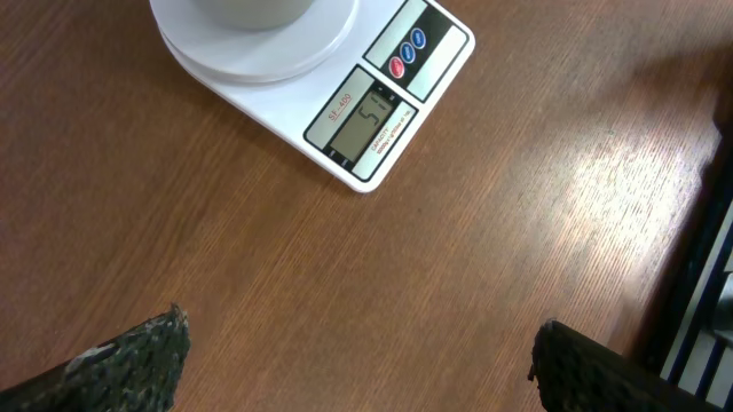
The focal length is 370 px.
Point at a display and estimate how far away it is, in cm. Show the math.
Pixel: (372, 112)
Opposite edges: (342, 153), (383, 98)
Apparent size = √((383 - 342)² + (153 - 98)²) = 69 px
Real size ≈ 5.0 cm
Distance from the camera = focal length × real size / apparent size = 370 × 5.0 / 69 = 26.8 cm
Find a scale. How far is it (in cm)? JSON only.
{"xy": [339, 78], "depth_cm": 26.3}
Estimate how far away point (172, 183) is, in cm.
26.7
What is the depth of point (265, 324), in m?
0.255
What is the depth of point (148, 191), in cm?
26.5
